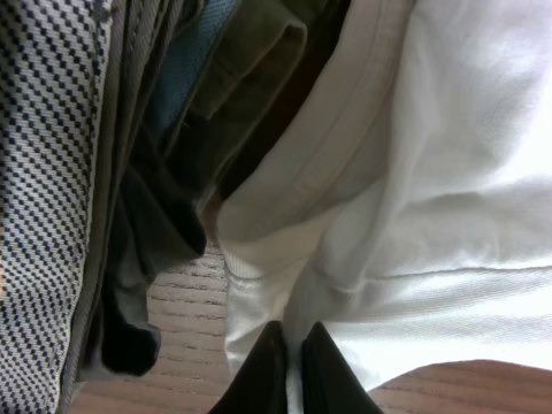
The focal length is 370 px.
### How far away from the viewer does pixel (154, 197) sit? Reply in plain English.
Close to 9.2 cm.

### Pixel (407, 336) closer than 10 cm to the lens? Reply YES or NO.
NO

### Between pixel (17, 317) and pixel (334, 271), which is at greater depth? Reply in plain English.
Pixel (334, 271).

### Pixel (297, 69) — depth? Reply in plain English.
Close to 11.2 cm.

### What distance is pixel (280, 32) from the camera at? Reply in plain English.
About 9.1 cm from the camera.

